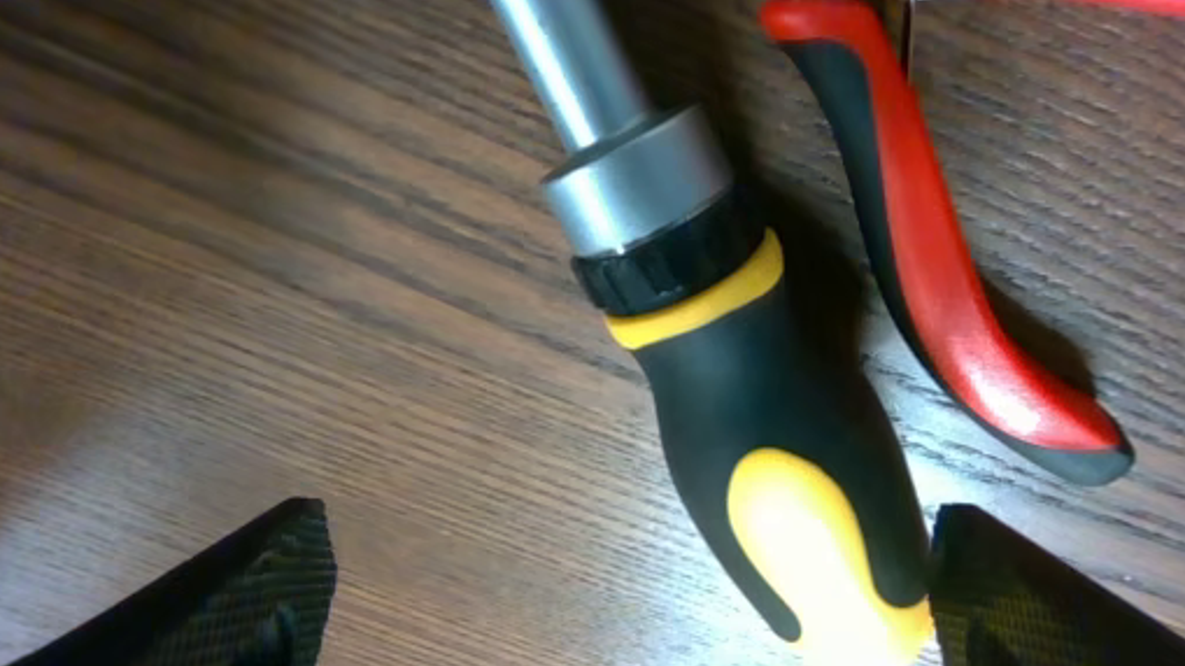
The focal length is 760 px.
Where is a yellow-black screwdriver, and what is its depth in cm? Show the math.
Position in the image: (804, 508)
Opposite edges: (601, 307), (759, 217)
Apparent span = √((759 - 601)² + (307 - 217)²) = 182 px
True span ≈ 2.2 cm
Distance from the camera = focal length × true span / apparent span = 760 × 2.2 / 182 = 9.2 cm
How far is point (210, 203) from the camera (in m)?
0.115
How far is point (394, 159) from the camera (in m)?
0.109
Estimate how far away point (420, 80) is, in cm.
10.4
